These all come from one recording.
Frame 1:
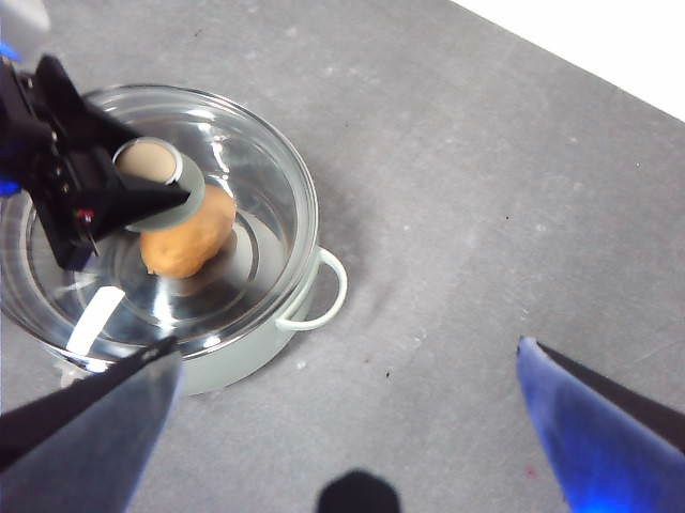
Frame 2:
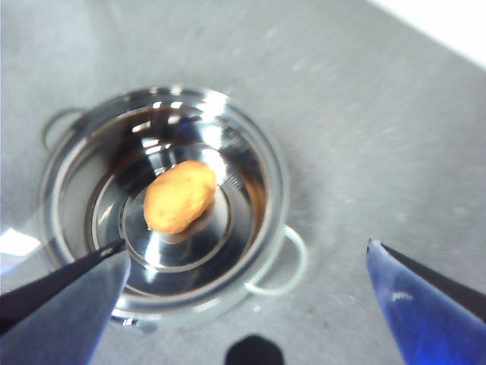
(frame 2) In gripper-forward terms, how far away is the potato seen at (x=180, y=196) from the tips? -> Around 8.6 inches to go.
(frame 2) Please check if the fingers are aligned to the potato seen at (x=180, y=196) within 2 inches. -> no
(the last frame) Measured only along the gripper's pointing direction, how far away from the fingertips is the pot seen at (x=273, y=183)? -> The pot seen at (x=273, y=183) is 8.2 inches ahead.
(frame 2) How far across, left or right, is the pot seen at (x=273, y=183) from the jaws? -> For the pot seen at (x=273, y=183): 1.0 inches to the right.
